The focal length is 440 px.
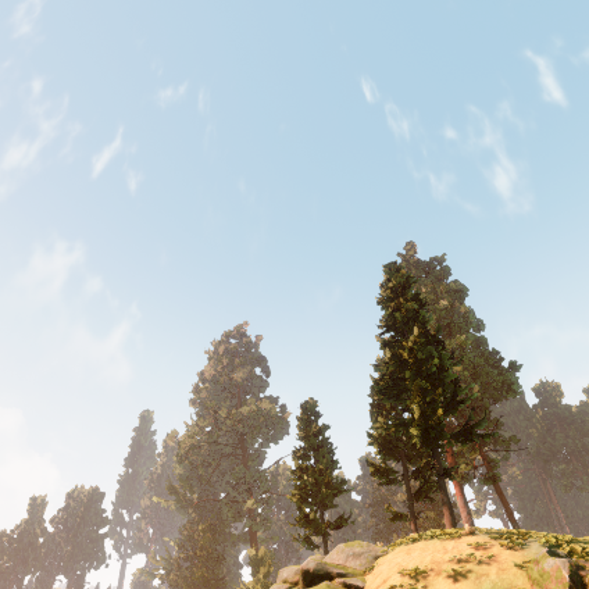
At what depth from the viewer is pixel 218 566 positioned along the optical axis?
58661 millimetres

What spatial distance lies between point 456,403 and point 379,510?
56341 mm

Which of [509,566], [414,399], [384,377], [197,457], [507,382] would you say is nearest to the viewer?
[509,566]

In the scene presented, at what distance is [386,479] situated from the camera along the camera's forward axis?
30907 mm

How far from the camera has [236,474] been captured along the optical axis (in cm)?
6464

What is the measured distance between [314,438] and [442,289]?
26.6 m

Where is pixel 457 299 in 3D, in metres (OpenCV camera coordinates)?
(19.06, 1.22, 55.62)

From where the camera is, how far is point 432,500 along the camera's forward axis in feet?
103

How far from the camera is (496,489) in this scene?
41686 millimetres

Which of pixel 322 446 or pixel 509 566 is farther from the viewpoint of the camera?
pixel 322 446

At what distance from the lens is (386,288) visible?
1142 inches

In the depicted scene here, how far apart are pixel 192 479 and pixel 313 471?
46174mm

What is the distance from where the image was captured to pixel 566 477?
74.7 m

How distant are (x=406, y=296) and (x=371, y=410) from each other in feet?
39.6

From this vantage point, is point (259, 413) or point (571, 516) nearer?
point (259, 413)

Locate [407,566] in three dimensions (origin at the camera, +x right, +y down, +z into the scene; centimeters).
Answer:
(382, 944, 1492)

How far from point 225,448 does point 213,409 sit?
768cm

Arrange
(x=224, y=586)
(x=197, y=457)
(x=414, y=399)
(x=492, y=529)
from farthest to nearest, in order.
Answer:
(x=197, y=457) > (x=224, y=586) > (x=414, y=399) > (x=492, y=529)

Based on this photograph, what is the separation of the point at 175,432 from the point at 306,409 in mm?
37390

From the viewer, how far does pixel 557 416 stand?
3196 inches

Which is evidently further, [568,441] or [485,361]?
[568,441]

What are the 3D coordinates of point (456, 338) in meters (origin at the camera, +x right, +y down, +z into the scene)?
(16.38, 5.06, 47.75)

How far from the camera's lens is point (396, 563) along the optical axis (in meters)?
15.5
